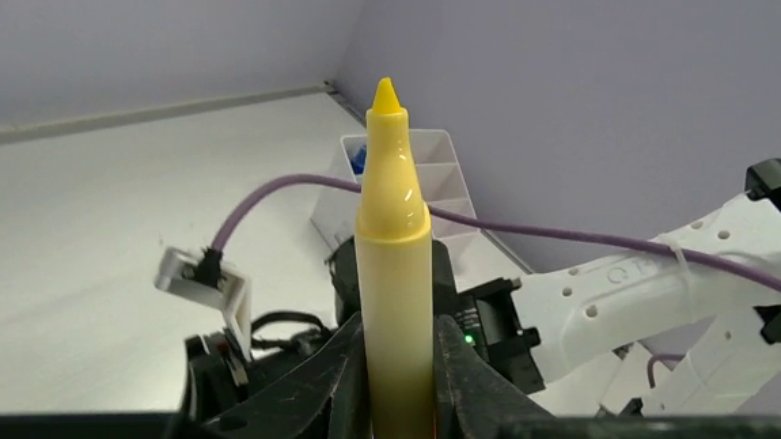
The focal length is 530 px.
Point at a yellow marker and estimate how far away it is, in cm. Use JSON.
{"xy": [391, 234], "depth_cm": 9.9}
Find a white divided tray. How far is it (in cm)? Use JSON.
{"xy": [440, 177], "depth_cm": 77.8}
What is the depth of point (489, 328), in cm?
35.8
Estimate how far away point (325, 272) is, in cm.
67.3
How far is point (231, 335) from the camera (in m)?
0.312
